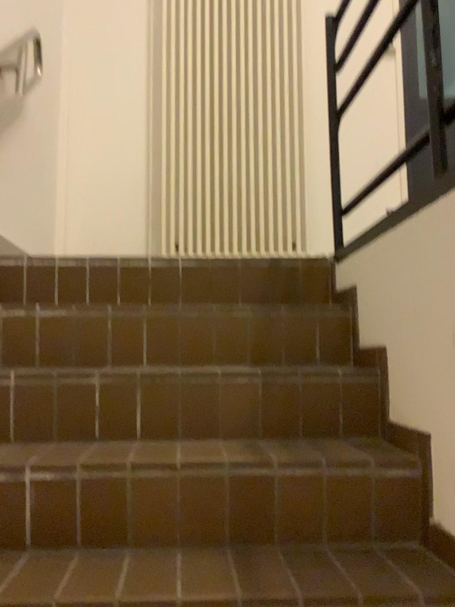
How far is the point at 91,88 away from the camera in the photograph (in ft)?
11.9

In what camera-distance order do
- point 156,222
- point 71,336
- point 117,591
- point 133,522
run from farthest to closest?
point 156,222
point 71,336
point 133,522
point 117,591

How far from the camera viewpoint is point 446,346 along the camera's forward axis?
1377 millimetres

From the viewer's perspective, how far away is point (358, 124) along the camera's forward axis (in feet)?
10.9

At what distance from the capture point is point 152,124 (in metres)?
3.57

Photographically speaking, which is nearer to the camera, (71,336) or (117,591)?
(117,591)

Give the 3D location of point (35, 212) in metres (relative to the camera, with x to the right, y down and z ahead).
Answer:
(-0.86, -0.41, 3.06)

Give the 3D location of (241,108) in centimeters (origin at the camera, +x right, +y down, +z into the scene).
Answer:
(7, -101, 352)

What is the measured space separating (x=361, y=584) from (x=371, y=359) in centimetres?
72

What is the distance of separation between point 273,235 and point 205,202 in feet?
1.28

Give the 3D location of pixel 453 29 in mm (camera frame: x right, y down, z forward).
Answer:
(1243, -1505, 3708)

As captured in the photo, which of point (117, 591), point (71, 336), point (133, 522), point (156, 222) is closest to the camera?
point (117, 591)

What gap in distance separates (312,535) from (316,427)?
0.34 m

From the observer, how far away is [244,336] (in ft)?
6.82

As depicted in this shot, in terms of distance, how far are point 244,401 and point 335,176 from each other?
1.02 m

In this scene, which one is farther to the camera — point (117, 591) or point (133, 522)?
point (133, 522)

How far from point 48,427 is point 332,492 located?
27.6 inches

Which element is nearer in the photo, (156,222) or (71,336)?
(71,336)

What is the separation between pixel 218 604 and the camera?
1216 millimetres

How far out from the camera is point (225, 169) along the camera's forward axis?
3504mm

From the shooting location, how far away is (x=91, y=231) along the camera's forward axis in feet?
11.6

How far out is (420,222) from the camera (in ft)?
5.01

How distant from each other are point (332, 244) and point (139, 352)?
2.65 feet
